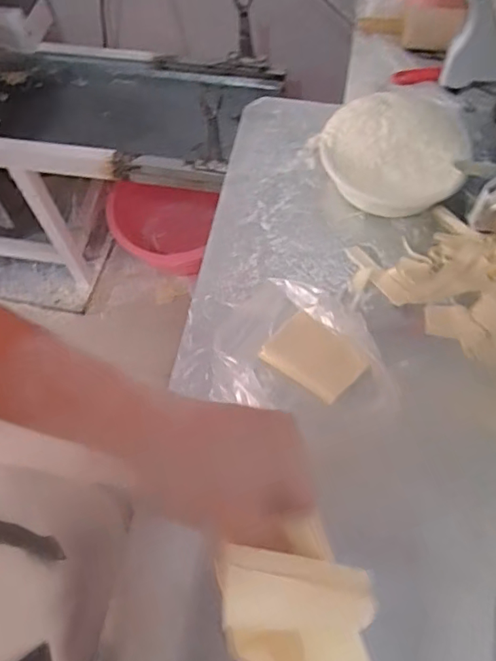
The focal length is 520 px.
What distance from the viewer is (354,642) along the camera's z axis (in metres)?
0.299

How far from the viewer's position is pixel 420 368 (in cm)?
61.4

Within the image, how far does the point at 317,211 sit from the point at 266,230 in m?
0.077

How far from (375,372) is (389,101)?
38.9 cm

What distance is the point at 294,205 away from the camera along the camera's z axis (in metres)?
0.732

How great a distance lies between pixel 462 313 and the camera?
641 mm

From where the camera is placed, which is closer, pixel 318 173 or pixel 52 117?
pixel 318 173

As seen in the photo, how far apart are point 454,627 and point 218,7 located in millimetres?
1535

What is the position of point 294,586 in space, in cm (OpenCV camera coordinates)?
(2.7, 14.8, 29.9)

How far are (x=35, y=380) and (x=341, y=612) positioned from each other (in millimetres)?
219

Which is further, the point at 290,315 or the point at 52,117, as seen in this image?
the point at 52,117

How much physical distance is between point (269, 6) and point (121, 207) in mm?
738

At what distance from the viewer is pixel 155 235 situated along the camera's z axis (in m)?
1.744

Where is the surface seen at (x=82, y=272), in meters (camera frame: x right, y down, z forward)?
(-0.515, -0.181, 1.610)

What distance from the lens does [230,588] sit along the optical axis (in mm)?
302

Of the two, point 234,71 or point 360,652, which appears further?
point 234,71

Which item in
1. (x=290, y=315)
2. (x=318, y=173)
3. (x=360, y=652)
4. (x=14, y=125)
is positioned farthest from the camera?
(x=14, y=125)

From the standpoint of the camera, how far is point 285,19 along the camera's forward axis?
4.543 feet

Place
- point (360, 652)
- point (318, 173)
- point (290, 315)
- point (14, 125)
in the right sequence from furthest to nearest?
1. point (14, 125)
2. point (318, 173)
3. point (290, 315)
4. point (360, 652)

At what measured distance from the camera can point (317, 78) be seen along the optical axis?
1510 mm

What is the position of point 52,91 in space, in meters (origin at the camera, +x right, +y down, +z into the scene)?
(-0.486, -0.595, 1.284)

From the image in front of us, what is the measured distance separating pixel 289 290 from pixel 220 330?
0.313ft

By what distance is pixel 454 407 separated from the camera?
593mm
